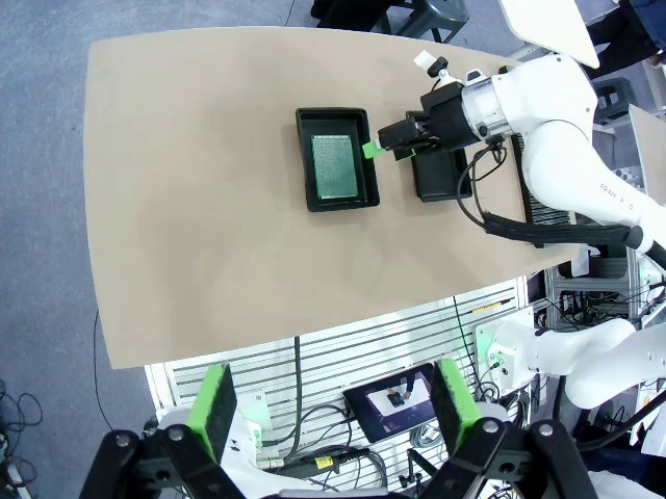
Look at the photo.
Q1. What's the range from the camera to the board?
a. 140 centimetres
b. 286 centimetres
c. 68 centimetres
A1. c.

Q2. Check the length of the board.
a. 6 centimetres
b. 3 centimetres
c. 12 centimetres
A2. c.

